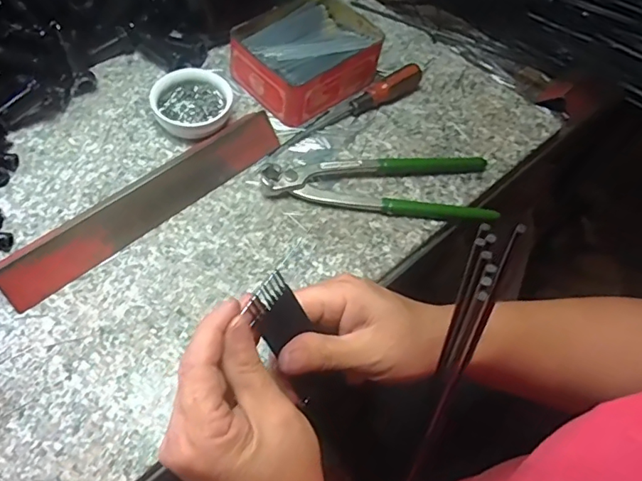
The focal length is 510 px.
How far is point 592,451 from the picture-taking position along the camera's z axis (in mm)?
271

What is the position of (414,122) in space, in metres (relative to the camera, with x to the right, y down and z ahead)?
(0.087, -0.113, 0.511)

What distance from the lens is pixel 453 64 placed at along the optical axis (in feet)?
1.86

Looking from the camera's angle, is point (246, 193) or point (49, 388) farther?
point (246, 193)

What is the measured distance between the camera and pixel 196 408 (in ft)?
0.72

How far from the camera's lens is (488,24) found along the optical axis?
2.056ft

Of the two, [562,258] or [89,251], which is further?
[562,258]

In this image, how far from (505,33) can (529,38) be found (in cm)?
2.6

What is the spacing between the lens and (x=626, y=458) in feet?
0.84

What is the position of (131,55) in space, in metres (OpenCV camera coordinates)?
(-0.196, -0.190, 0.514)

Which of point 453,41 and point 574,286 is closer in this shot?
point 453,41

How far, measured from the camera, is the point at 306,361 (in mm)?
280

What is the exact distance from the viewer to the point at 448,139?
1.650 feet

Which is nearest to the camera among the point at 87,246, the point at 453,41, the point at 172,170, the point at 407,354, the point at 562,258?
the point at 407,354

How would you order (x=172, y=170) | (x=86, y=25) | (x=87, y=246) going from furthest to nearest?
1. (x=86, y=25)
2. (x=172, y=170)
3. (x=87, y=246)

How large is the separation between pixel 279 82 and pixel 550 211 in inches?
28.85

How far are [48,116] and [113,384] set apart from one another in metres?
0.27

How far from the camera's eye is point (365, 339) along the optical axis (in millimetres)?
295

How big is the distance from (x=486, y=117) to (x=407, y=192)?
0.432 ft

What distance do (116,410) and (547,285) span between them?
1139 millimetres

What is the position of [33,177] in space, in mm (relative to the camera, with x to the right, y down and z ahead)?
(-249, -55, 414)

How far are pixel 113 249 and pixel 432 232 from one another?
0.26 m

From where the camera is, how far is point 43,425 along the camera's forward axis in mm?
308
